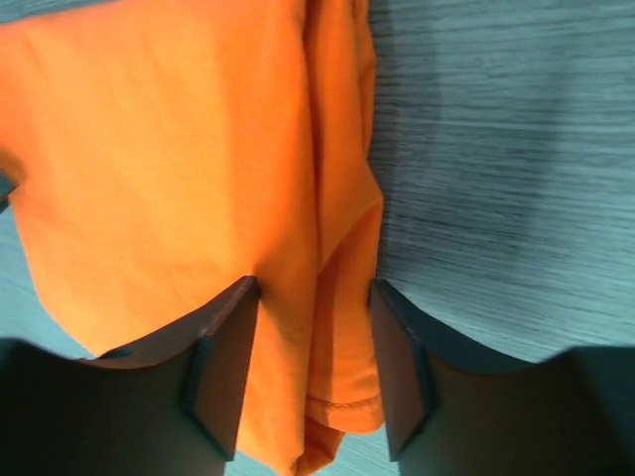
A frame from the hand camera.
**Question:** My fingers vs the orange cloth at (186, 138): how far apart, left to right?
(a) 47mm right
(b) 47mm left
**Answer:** b

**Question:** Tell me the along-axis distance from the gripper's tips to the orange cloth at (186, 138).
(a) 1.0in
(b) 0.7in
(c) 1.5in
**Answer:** c

